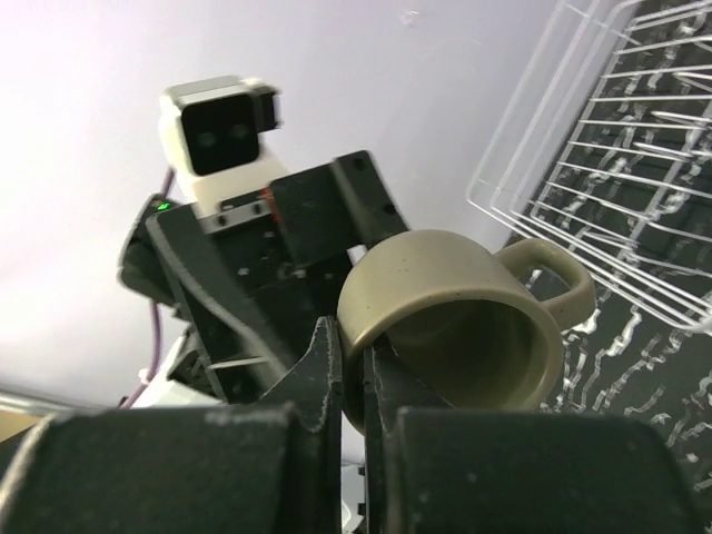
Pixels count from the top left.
Taking depth into account, the rack at x=623, y=167 and point x=346, y=340 are 52 cm apart.
The z-distance from the camera to the rack at x=623, y=167 is 51 cm.
Comparing point x=619, y=179 and point x=346, y=340, the smaller distance from the camera belongs to point x=346, y=340.
The range from the camera to point x=28, y=209 is 66 cm.
From the lens, point x=409, y=86 is about 65 cm away.
